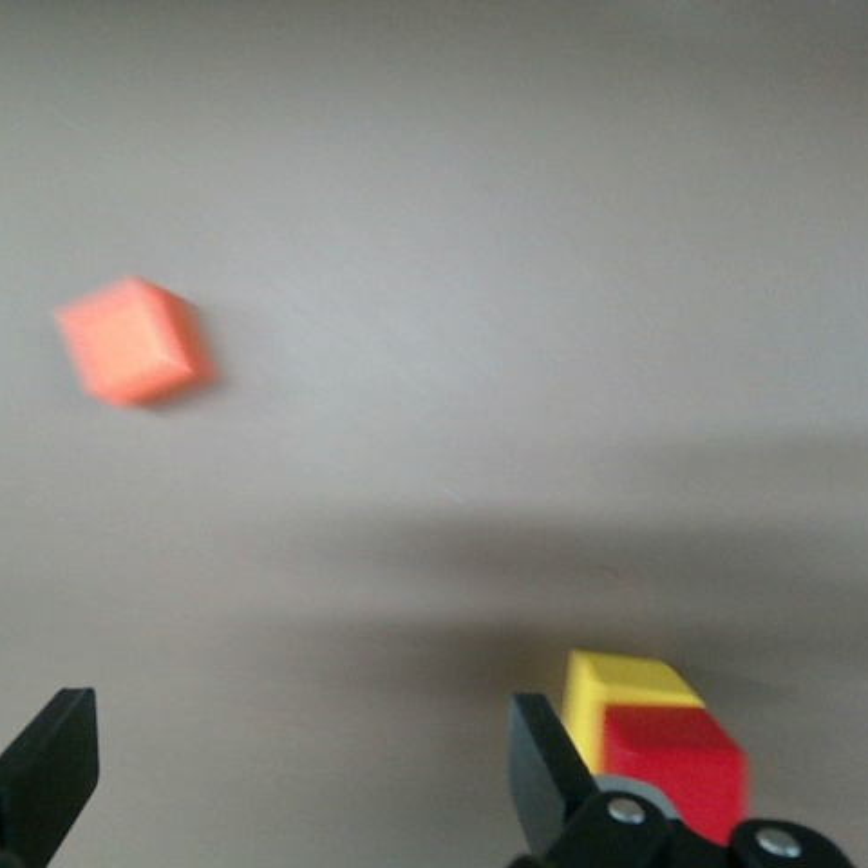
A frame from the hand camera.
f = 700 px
### Robot, how far are your fingertips from the yellow cube, in m?
Roughly 0.237 m

### Up-down offset from the TCP line to the red block at x=675, y=749, per the wrist camera, in m?
Down 0.078 m

### Where is the red block at x=675, y=749 left-right relative to the gripper fingers, and how far, in m?
Right 0.147 m

